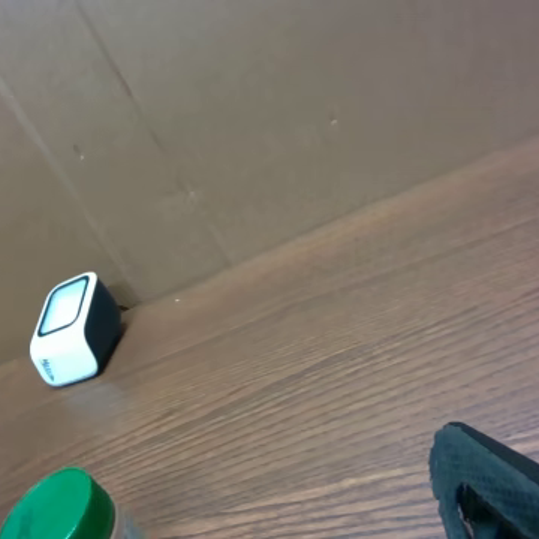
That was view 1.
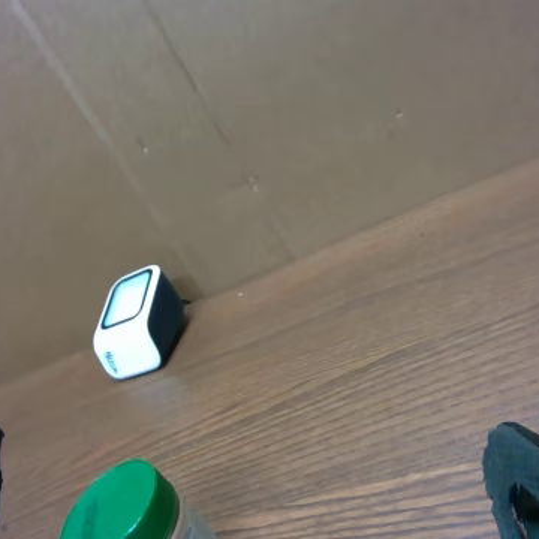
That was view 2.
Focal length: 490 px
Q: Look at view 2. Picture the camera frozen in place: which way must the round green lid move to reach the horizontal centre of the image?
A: Right
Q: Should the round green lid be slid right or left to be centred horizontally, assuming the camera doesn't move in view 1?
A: Right
